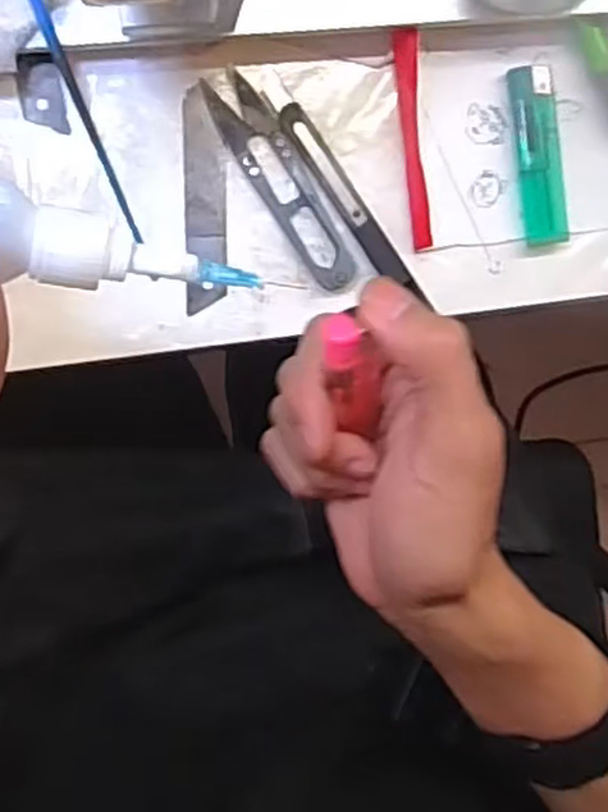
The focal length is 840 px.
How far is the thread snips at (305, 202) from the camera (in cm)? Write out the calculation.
Edge pixels: (205, 79), (341, 293)
Physical size ~ 10.9 cm
Size in pixels = sqrt((341 - 205)**2 + (293 - 79)**2) = 254 px
Depth = focal length * physical size / size in pixels = 840 * 10.9 / 254 = 36.0 cm
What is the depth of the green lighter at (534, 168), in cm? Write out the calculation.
Edge pixels: (528, 65), (547, 248)
Physical size ~ 8.2 cm
Size in pixels = sqrt((547 - 528)**2 + (248 - 65)**2) = 184 px
Depth = focal length * physical size / size in pixels = 840 * 8.2 / 184 = 37.4 cm
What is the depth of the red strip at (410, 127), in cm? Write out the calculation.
Edge pixels: (404, 28), (419, 252)
Physical size ~ 9.7 cm
Size in pixels = sqrt((419 - 404)**2 + (252 - 28)**2) = 225 px
Depth = focal length * physical size / size in pixels = 840 * 9.7 / 225 = 36.2 cm
